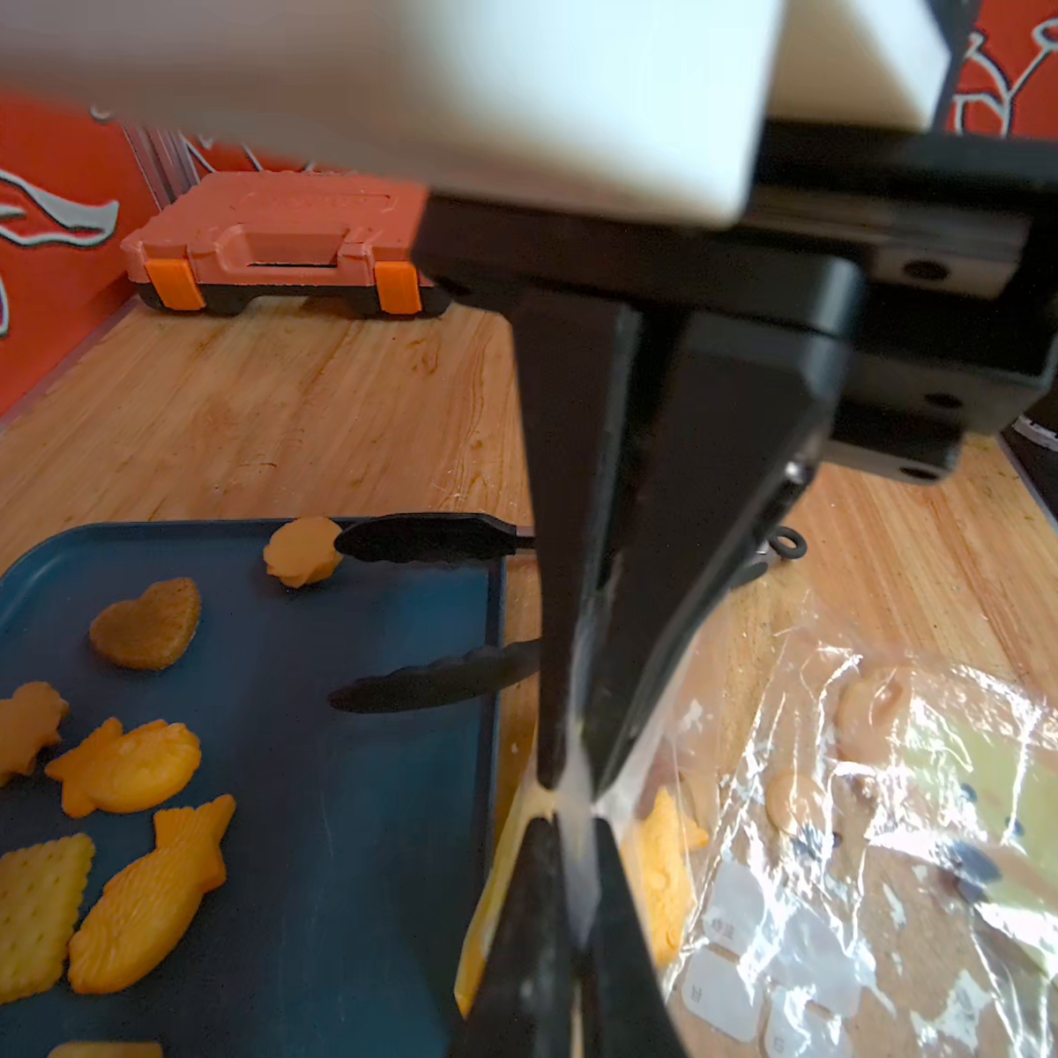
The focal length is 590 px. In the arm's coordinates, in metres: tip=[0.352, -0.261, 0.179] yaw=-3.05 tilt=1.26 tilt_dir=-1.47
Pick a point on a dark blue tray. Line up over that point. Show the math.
Dark blue tray: pixel (312, 964)
Spot straight below the gripper: (579, 846)
Error right in the picture ≈ -0.100 m
Error up in the picture ≈ 0.011 m (as if seen from straight overhead; perspective puts the point's pixel below the landing spot)
Picture right, in the arm's axes = (cos(yaw), sin(yaw)) = (cos(-3.05), sin(-3.05)) = (-0.996, -0.091)
Picture up, in the arm's axes = (-sin(yaw), cos(yaw)) = (0.091, -0.996)
Move = error right * picture right + error up * picture up = -0.100 * (-0.996, -0.091) + 0.011 * (0.091, -0.996) = (0.101, -0.002) m
New position = tip + move = (0.352, -0.261) + (0.101, -0.002) = (0.453, -0.263) m
Distance to move = sqrt(0.101^2 + (-0.002)^2) = 0.101 m
Lined up before the move (within 0.02 m)? 0.101 >= 0.02, so no
